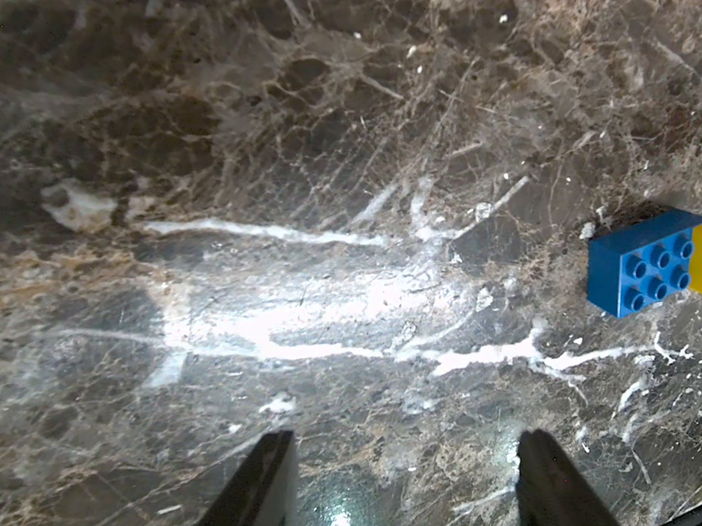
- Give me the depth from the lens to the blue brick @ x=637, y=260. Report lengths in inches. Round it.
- 8 in, roughly.
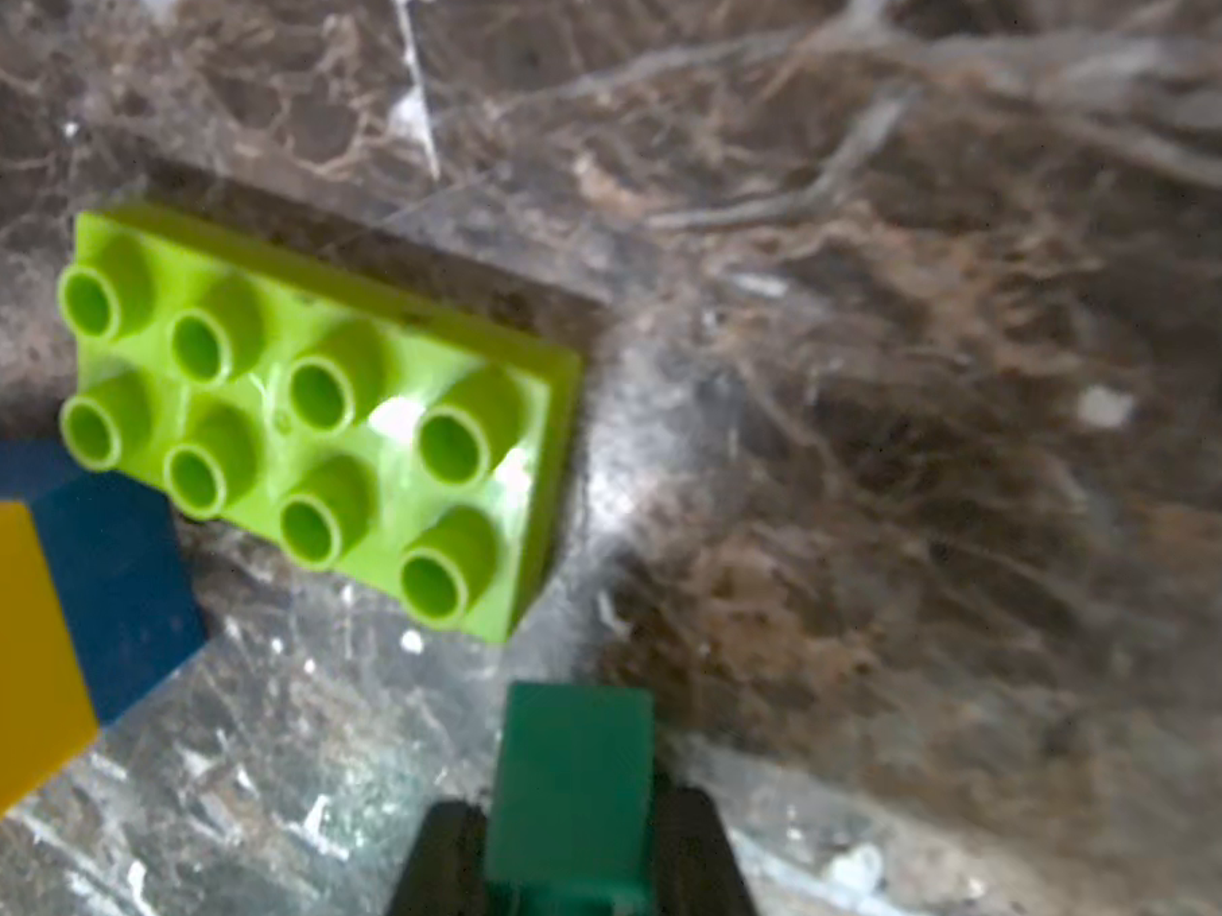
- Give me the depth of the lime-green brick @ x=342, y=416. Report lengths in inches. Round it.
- 4 in, roughly.
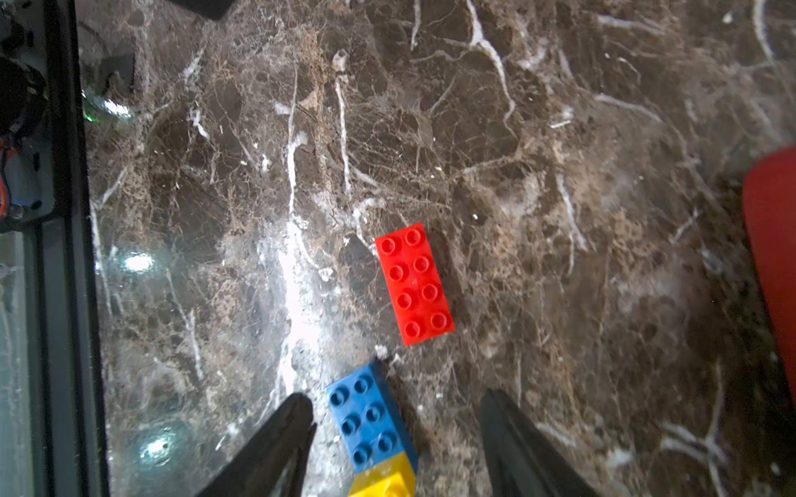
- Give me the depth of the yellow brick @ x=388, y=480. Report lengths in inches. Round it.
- 6 in, roughly.
